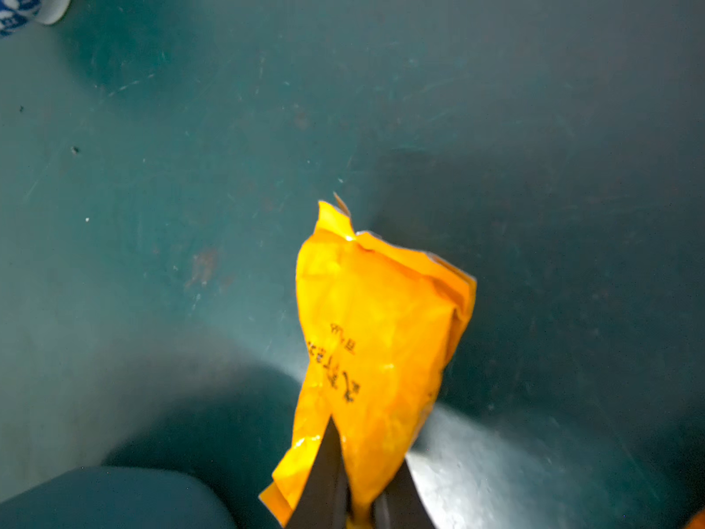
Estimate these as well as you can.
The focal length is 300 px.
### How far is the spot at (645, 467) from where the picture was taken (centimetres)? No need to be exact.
9 cm

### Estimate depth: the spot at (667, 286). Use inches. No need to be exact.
4 in

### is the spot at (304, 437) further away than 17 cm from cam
No

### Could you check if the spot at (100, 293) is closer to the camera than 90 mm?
No

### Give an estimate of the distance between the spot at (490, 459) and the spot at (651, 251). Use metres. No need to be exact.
0.08 m

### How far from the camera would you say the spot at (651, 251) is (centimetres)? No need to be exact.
9 cm

